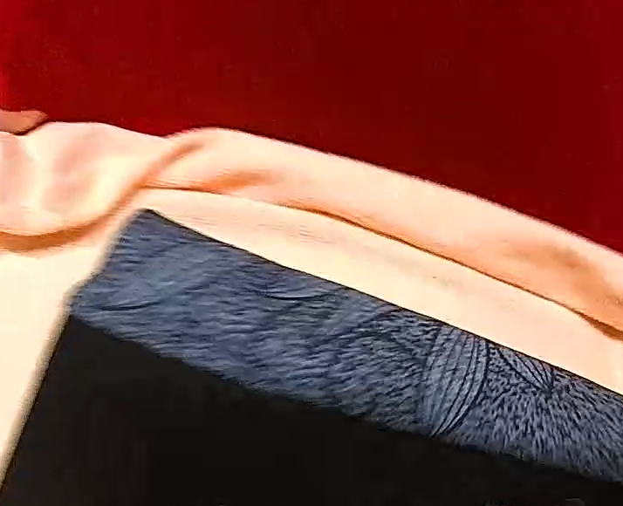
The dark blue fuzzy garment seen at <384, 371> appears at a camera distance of 168 millimeters.
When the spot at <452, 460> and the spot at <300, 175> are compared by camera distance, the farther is the spot at <300, 175>.
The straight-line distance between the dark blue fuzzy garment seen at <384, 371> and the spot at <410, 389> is 10 millimeters.
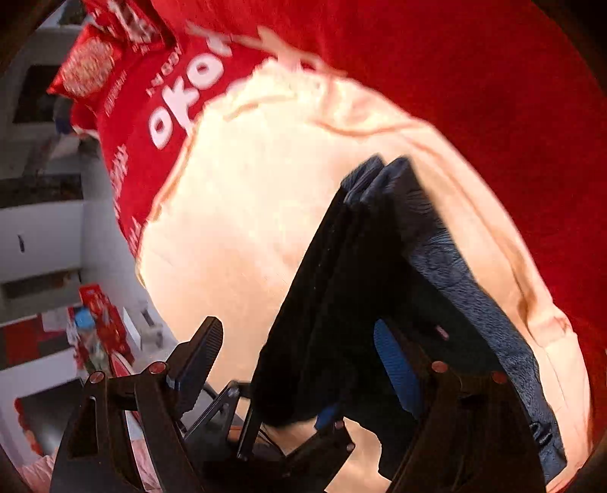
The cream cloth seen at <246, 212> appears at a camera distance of 258 millimeters.
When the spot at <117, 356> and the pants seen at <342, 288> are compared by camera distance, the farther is the spot at <117, 356>.
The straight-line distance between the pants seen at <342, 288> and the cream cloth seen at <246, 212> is 157 millimeters.
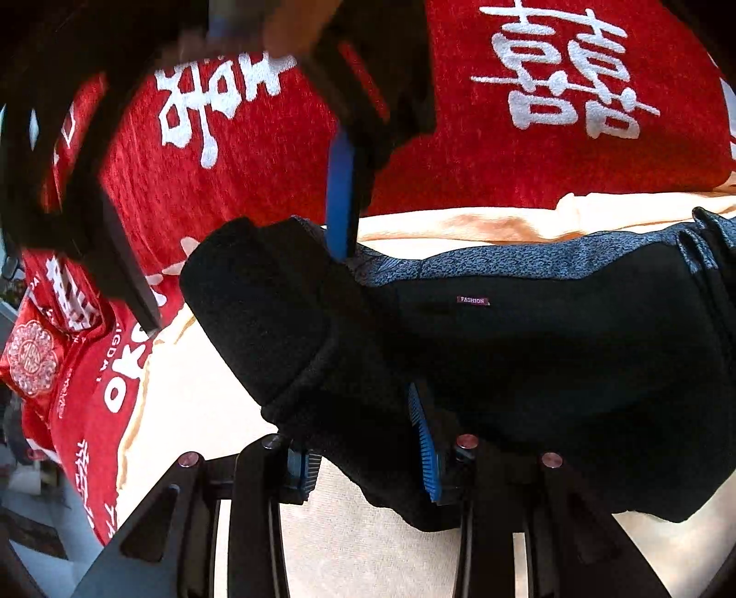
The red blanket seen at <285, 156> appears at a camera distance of 214 millimeters.
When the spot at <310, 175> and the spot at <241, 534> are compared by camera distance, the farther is the spot at <310, 175>.
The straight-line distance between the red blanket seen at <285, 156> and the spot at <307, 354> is 210 millimeters.
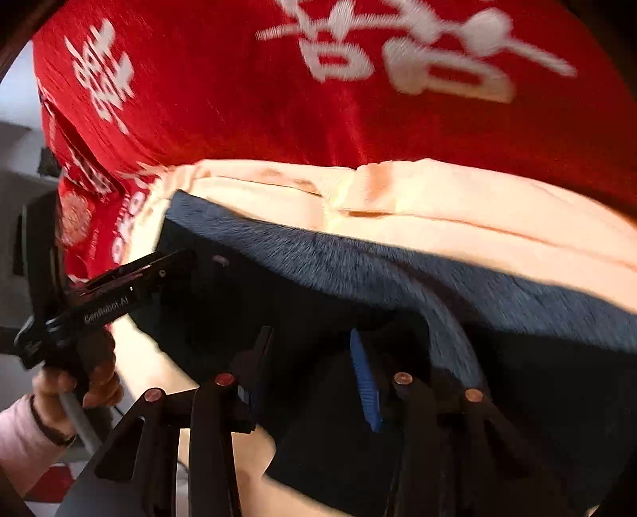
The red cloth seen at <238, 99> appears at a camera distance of 167 millimeters.
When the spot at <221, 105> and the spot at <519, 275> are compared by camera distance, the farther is the spot at <221, 105>.
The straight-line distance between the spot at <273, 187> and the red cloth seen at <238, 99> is 110 millimeters.
